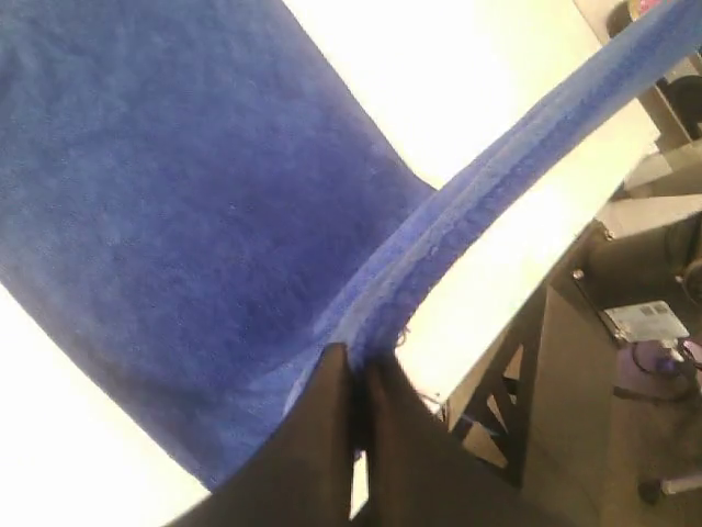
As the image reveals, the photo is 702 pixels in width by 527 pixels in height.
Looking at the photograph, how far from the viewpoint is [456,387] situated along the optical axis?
1.392 feet

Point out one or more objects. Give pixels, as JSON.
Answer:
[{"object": "stitched hem", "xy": [461, 209]}]

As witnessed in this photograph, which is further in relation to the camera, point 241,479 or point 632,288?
point 632,288

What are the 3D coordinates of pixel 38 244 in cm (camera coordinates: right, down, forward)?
(-18.0, 0.3, 31.6)

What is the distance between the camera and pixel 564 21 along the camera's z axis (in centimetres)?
67.4

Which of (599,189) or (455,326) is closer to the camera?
(455,326)

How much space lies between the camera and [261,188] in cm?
39.3

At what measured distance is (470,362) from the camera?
435 mm

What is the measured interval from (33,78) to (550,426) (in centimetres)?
47.6

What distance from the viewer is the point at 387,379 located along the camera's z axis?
9.7 cm

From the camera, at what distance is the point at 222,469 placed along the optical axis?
1.052 ft

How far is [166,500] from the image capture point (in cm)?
31.1

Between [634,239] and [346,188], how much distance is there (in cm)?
25.0

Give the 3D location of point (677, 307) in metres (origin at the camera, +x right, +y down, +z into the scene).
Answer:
(0.256, 0.054, 0.426)

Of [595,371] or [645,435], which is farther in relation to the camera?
[645,435]

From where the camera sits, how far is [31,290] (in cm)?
31.0

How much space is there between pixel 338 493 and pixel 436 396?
36.0 centimetres

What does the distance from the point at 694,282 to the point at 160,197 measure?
0.38m
